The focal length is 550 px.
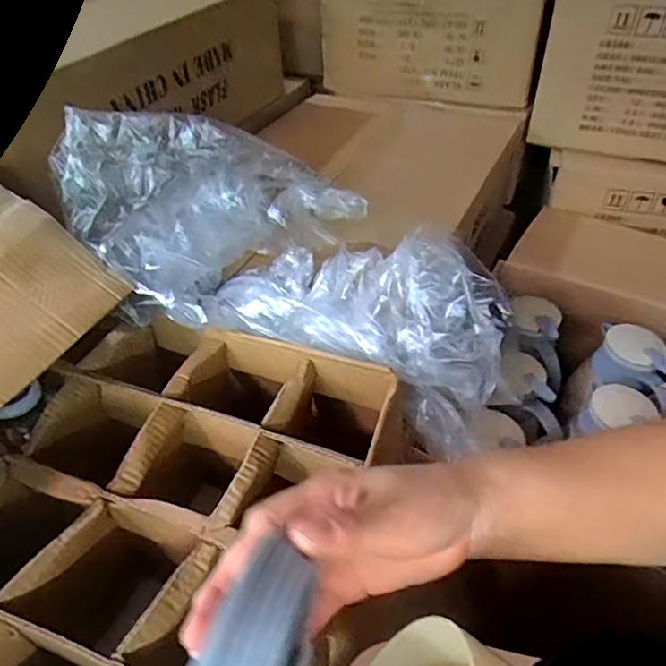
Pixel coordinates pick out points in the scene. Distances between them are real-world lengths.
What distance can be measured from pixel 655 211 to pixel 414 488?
1.050m

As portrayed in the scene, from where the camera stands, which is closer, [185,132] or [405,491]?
[405,491]

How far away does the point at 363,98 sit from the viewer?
120.4 centimetres

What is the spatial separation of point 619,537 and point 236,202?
0.530 m

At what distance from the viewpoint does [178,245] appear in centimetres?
59.7

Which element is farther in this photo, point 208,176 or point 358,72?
point 358,72

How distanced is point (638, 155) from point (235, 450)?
3.151ft

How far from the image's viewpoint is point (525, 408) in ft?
2.535

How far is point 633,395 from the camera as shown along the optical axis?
0.762 meters

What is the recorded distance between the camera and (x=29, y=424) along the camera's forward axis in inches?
23.17

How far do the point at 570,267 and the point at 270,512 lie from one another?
3.505 ft

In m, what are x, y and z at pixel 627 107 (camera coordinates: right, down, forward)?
(0.545, -0.416, 1.012)

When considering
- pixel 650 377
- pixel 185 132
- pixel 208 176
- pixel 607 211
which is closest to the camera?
pixel 185 132

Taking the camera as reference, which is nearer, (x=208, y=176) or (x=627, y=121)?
(x=208, y=176)

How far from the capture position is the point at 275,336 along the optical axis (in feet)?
2.012

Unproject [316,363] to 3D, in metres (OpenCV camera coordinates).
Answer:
(-0.018, 0.034, 0.608)

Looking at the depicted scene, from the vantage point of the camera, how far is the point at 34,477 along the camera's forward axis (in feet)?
1.674

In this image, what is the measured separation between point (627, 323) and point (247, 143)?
0.650 meters

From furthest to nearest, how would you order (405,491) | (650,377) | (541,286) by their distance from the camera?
(541,286) > (650,377) > (405,491)

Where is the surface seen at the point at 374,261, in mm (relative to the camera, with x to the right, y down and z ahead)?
(46, -79, 610)

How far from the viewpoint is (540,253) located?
1.150 meters

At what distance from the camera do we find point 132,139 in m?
0.567

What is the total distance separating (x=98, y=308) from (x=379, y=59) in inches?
33.94
